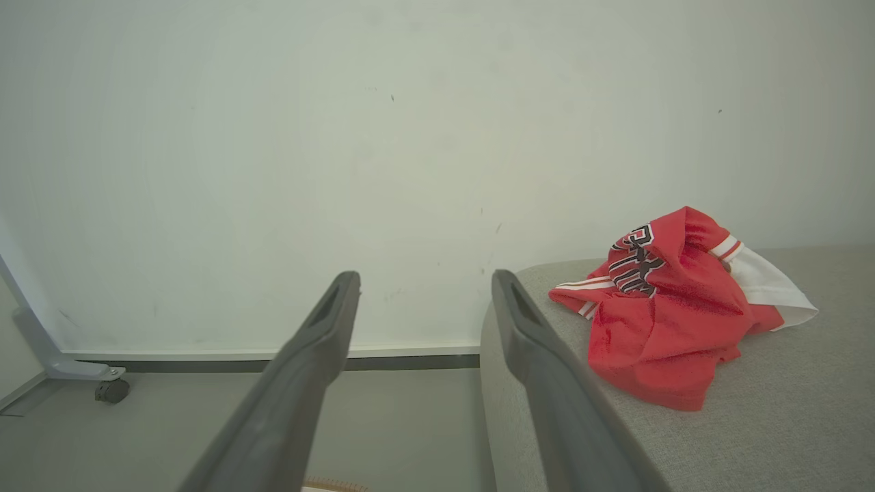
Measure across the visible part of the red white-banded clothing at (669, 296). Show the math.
True size ≈ 14.1 cm
Opposite edges: (621, 237), (722, 361)
Size in pixels = sqrt((722 - 621)^2 + (361 - 237)^2) = 160 px
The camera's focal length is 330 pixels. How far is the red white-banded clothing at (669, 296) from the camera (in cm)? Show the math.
Distance = focal length * true size / size in pixels = 330 * 14.1 / 160 = 29.1 cm
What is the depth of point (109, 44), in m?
0.508
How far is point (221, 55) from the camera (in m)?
0.517
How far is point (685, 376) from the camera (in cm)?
23.9
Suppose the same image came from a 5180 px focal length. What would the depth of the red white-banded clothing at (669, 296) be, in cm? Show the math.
Distance = focal length * true size / size in pixels = 5180 * 14.1 / 160 = 456.5 cm
